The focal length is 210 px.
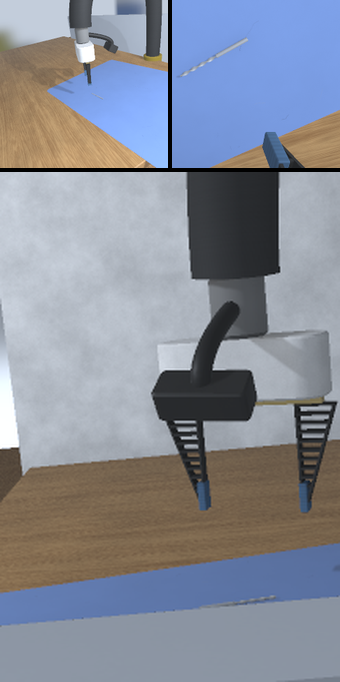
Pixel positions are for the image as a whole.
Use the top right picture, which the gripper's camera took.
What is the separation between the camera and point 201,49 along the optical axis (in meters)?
0.157

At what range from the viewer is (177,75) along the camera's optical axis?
0.529ft

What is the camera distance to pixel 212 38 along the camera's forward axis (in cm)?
15.5

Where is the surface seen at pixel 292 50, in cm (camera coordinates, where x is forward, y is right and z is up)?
(17.6, 2.7, 2.6)

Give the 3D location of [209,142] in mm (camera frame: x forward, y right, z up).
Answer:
(200, -46, -57)

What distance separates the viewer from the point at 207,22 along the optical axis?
149 millimetres

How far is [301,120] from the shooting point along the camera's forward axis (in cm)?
21.3

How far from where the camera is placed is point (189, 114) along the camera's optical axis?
180 millimetres

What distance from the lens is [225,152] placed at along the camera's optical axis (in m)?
0.212

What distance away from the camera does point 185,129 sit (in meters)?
0.187

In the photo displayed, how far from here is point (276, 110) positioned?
20.0 centimetres
